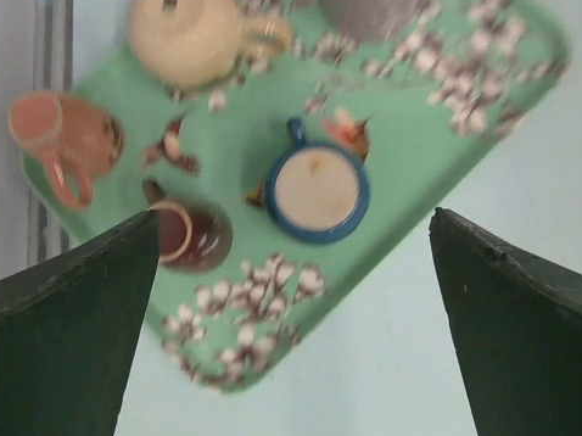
To hold on to the hummingbird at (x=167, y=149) with a single half-width crop, which side should I cut away, right or left? Return JSON. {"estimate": "right"}
In a horizontally flipped copy of this photo, is the brown mug at (x=67, y=133) to the right or left of the hummingbird? Return JSON. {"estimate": "right"}
To drag the cream mug at (x=189, y=29) away from the brown mug at (x=67, y=133), should I pull it rightward in the picture? Return JSON. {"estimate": "yes"}
Swiping the cream mug at (x=189, y=29) away from the gripper: right or left, from the camera's view? Return JSON. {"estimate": "left"}
